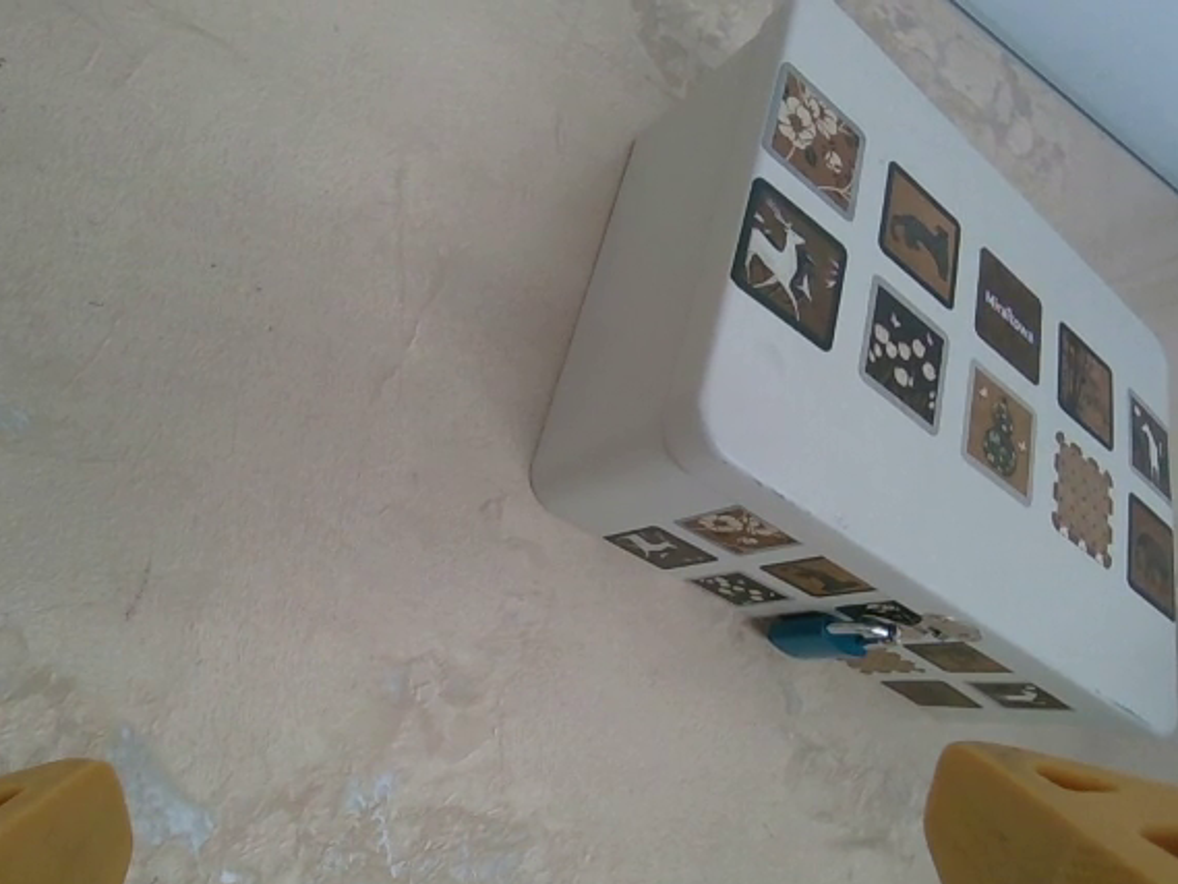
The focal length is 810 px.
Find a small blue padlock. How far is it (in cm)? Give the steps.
Position in the image: (806, 636)
Opposite edges: (769, 635), (897, 635)
Size in the image = 897 - 769 = 128 px
Actual size ≈ 4.4 cm
Distance from the camera = focal length · actual size / size in the image = 810 · 4.4 / 128 = 27.8 cm
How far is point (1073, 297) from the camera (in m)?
0.312
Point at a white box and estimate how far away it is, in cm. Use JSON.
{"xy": [816, 253], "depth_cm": 23.1}
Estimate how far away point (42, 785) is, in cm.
8.3
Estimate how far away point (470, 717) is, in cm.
24.0
